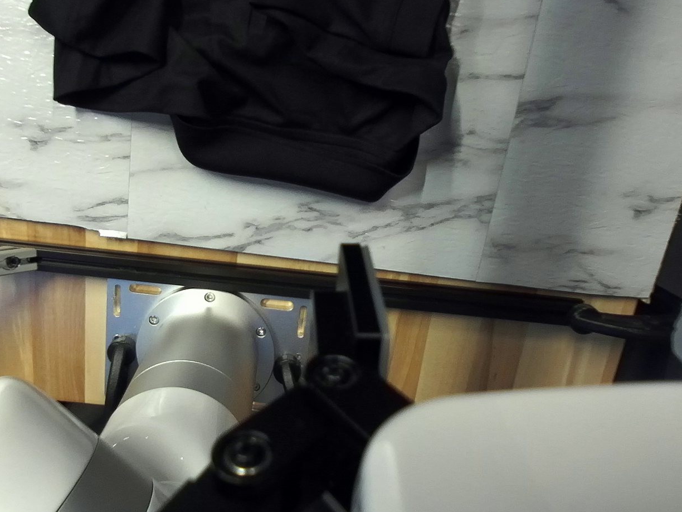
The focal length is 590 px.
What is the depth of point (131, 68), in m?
0.447
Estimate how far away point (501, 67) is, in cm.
46.2
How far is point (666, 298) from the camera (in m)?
0.522
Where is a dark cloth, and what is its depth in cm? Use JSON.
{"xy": [272, 44], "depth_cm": 44.0}
